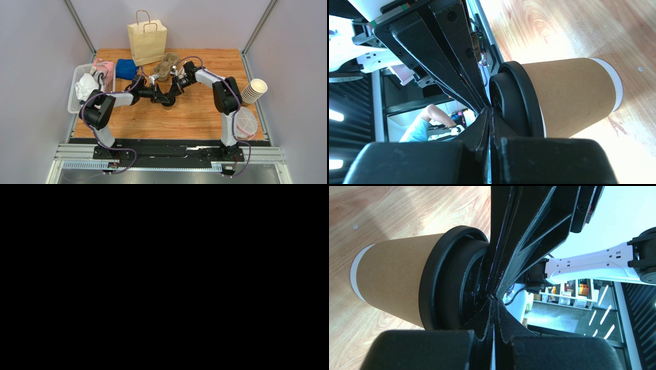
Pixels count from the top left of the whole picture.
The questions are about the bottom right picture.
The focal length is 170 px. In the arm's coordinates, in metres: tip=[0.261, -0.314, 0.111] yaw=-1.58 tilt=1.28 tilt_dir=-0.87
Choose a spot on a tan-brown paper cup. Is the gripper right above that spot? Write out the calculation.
Tan-brown paper cup: pixel (394, 281)
Where the gripper would land: (406, 288)
Error right in the picture ~ -0.059 m
Error up in the picture ~ 0.024 m
Picture right, in the arm's axes = (cos(yaw), sin(yaw)) = (cos(-1.58), sin(-1.58)) = (-0.009, -1.000)
Picture up, in the arm's axes = (-sin(yaw), cos(yaw)) = (1.000, -0.009)
Move = error right * picture right + error up * picture up = -0.059 * (-0.009, -1.000) + 0.024 * (1.000, -0.009) = (0.025, 0.059) m
Target = tip + move = (0.261, -0.314) + (0.025, 0.059) = (0.286, -0.255) m
Distance to move = sqrt(0.025**2 + 0.059**2) = 0.064 m
Lined up (within 0.02 m)? 0.064 >= 0.02, so no
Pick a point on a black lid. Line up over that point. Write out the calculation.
Black lid: pixel (444, 278)
Where the gripper would land: (406, 288)
Error right in the picture ~ -0.053 m, after correcting for the viewing angle (in raw pixels, the point is right of the landing spot)
Error up in the picture ~ 0.030 m
Picture right, in the arm's axes = (cos(yaw), sin(yaw)) = (cos(-1.58), sin(-1.58)) = (-0.009, -1.000)
Picture up, in the arm's axes = (-sin(yaw), cos(yaw)) = (1.000, -0.009)
Move = error right * picture right + error up * picture up = -0.053 * (-0.009, -1.000) + 0.030 * (1.000, -0.009) = (0.030, 0.053) m
Target = tip + move = (0.261, -0.314) + (0.030, 0.053) = (0.291, -0.261) m
Distance to move = sqrt(0.030**2 + 0.053**2) = 0.061 m
Already lined up (within 0.02 m)? 0.061 >= 0.02, so no
